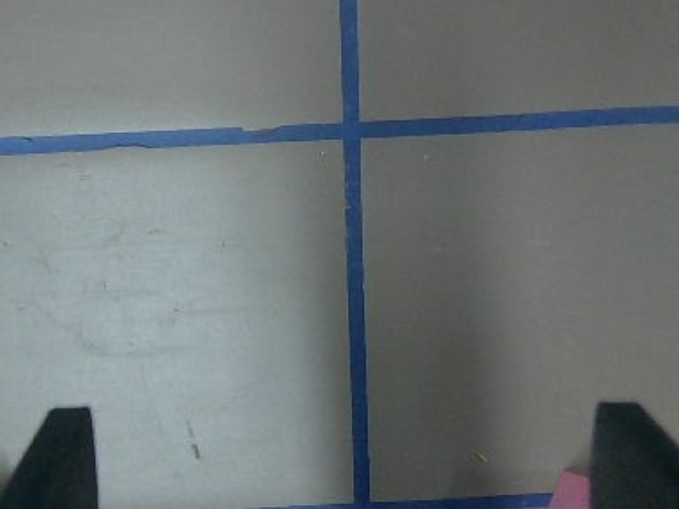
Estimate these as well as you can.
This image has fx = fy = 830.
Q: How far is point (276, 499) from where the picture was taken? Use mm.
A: I'd estimate 523 millimeters.
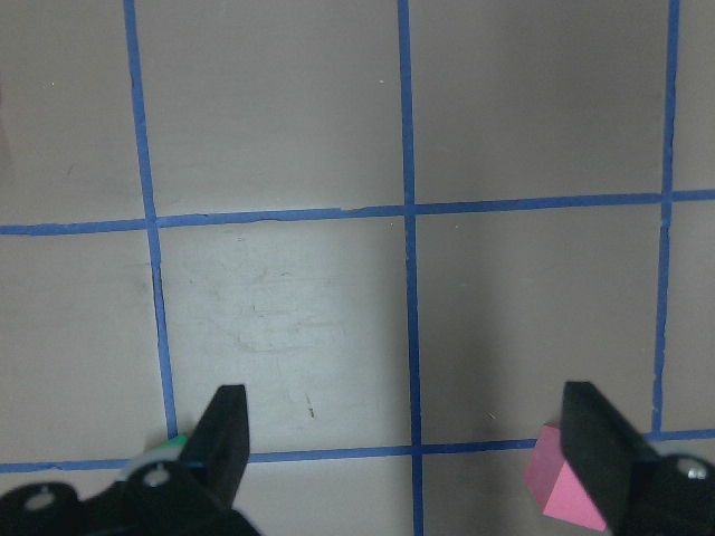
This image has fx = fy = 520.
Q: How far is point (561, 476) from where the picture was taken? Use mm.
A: I'd estimate 460 millimeters.
